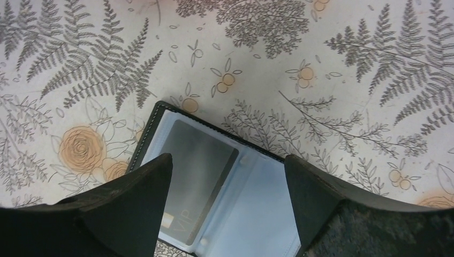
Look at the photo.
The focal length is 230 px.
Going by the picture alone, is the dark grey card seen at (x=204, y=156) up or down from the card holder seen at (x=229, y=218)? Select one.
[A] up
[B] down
A
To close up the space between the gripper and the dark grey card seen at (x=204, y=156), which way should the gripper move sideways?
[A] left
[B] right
A
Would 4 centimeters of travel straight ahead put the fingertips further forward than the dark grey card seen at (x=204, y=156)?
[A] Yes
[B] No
A
